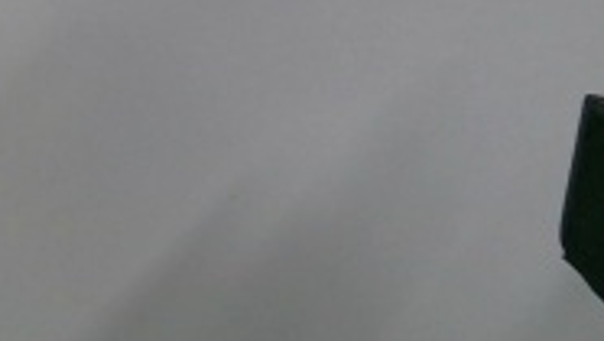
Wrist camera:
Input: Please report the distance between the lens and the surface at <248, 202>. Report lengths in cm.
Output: 14.9
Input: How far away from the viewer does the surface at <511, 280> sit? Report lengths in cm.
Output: 14.3
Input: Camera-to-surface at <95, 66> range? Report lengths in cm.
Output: 16.3
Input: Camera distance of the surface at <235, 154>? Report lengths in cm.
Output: 15.4
